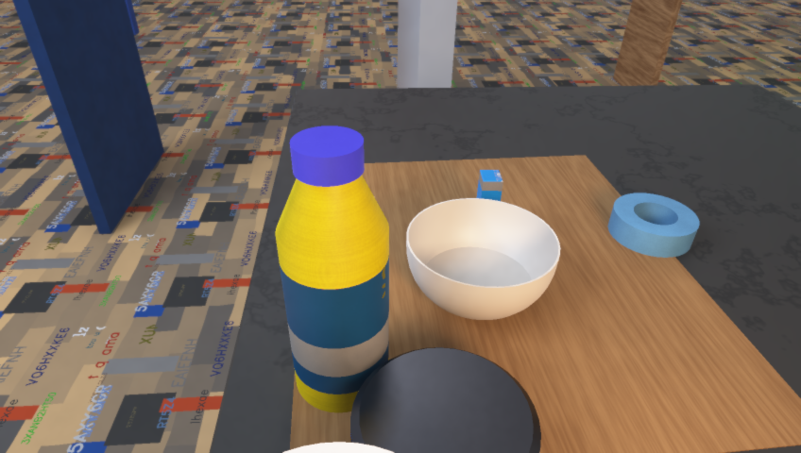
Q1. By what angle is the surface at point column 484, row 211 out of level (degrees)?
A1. approximately 85 degrees

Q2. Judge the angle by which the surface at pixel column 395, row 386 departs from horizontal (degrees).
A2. approximately 0 degrees

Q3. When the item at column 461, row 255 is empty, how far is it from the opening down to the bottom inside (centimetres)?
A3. approximately 3.5 cm

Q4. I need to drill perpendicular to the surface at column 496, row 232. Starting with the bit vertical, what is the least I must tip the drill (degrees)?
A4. approximately 67 degrees

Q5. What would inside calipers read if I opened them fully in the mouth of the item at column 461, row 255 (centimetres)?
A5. approximately 9.4 cm

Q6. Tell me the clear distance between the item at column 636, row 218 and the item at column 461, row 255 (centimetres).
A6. approximately 8.1 cm

